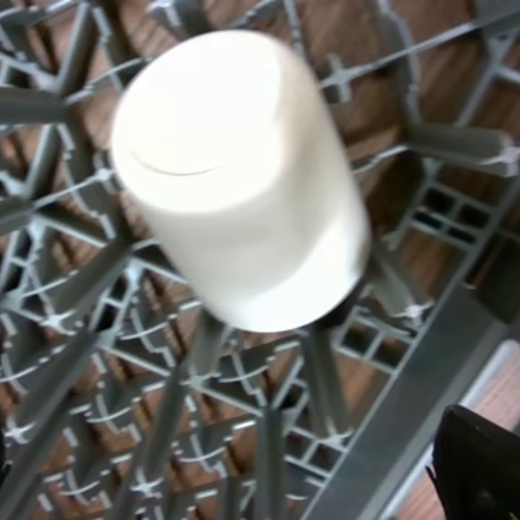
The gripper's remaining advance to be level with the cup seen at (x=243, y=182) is 4.6 cm.
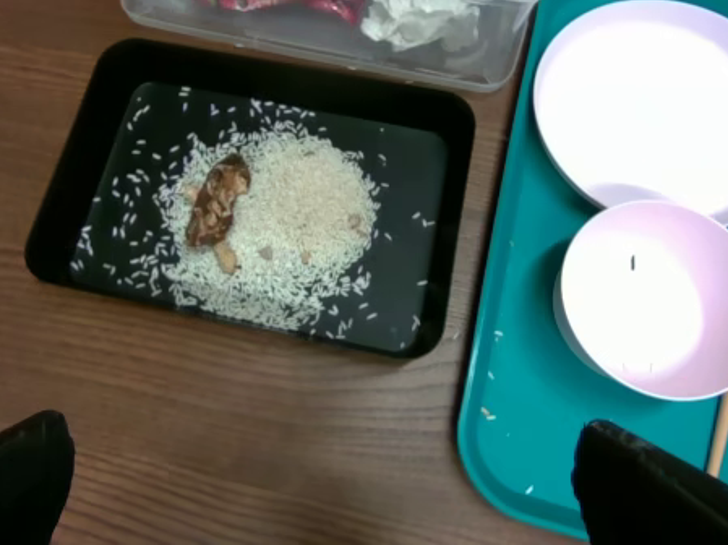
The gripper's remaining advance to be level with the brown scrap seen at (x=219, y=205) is 26.9 cm.
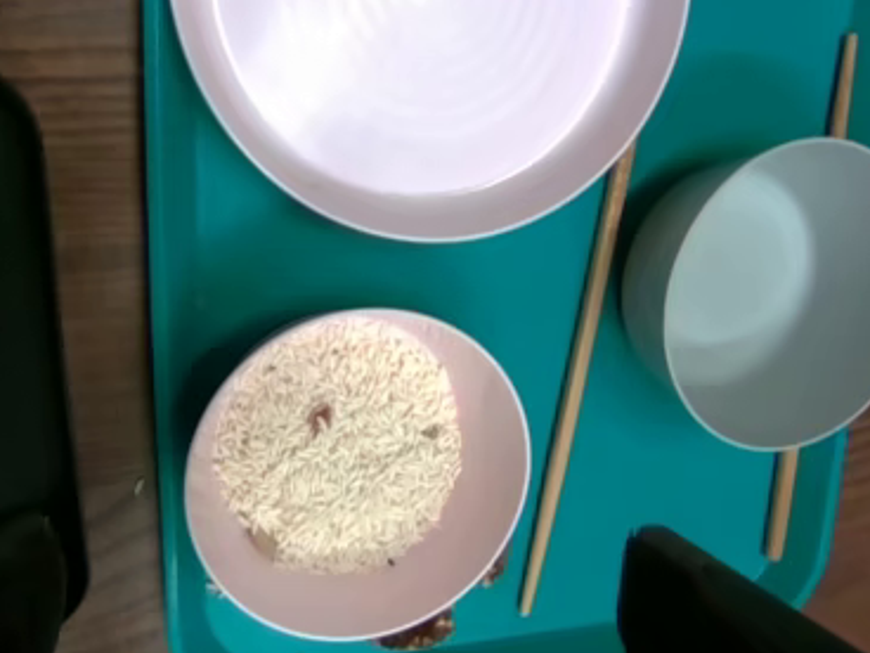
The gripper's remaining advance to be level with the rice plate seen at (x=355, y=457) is 16.1 cm.
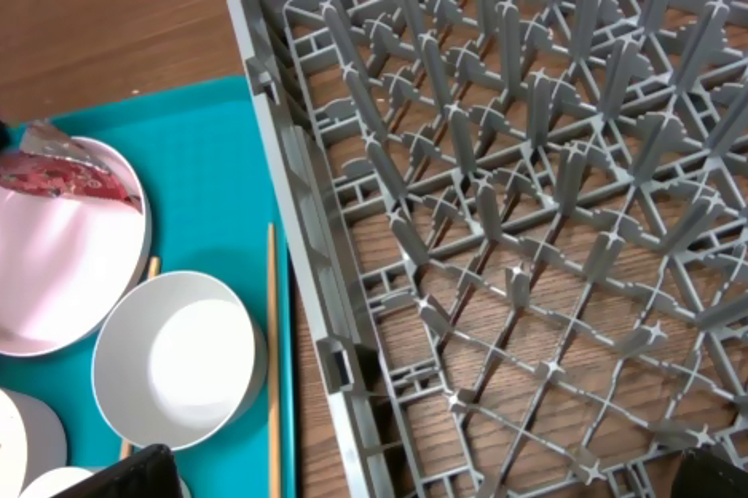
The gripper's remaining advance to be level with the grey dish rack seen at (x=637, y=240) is 25.6 cm.
